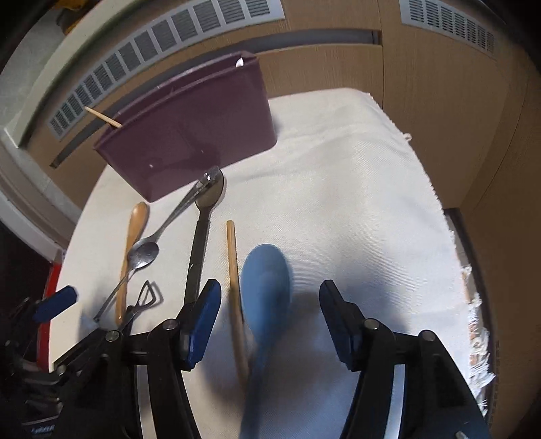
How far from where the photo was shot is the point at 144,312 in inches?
5.94

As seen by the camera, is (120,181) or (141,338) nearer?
(141,338)

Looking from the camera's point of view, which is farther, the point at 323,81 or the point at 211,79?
the point at 323,81

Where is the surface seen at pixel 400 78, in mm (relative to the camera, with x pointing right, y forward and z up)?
(234, 240, 268)

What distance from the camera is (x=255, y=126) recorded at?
0.194m

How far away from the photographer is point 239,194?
0.637ft

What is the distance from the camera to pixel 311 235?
0.152m

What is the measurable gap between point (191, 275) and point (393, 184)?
18.5 centimetres

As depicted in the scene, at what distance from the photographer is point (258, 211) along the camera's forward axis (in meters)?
0.178

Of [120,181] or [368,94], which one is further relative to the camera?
[120,181]

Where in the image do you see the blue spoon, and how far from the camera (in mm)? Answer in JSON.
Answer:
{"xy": [265, 287], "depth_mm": 136}

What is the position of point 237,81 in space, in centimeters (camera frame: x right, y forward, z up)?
(-2.7, 14.7, 13.0)

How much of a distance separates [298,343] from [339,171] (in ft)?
0.475

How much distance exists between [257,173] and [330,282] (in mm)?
138

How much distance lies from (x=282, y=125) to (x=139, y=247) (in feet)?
0.733

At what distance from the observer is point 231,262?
15.6 cm

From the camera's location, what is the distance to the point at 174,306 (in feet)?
0.488

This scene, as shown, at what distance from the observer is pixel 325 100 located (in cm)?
25.4
